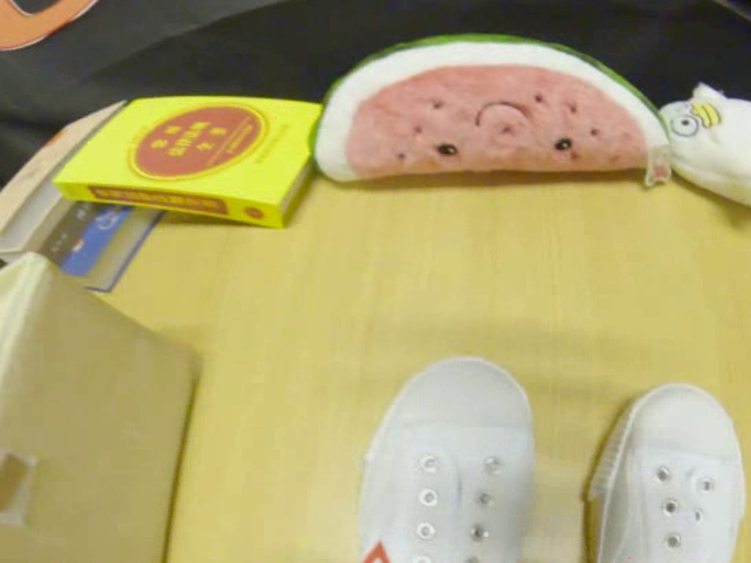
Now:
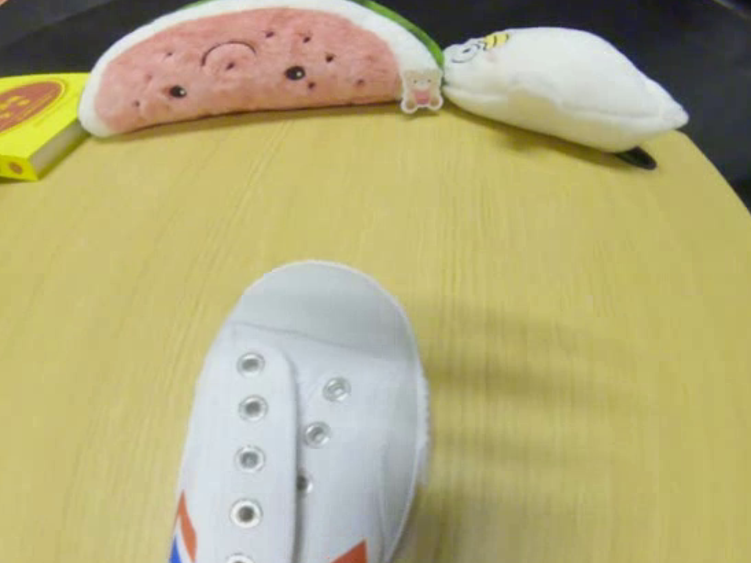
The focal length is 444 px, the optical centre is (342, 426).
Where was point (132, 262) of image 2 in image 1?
[477, 344]
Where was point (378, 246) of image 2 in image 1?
[677, 341]
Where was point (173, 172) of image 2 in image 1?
[462, 237]
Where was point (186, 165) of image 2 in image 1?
[471, 230]
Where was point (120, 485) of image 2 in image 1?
[530, 553]
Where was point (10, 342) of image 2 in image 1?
[357, 419]
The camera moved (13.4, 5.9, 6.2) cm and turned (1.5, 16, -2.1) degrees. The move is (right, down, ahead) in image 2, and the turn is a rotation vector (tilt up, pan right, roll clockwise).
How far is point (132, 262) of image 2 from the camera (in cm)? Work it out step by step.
Same point in image 1: (477, 344)
Lens distortion: too large to triangulate
Depth ~ 22.2 cm
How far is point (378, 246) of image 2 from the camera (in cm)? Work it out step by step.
Same point in image 1: (677, 341)
Lens distortion: too large to triangulate
Depth ~ 21.8 cm
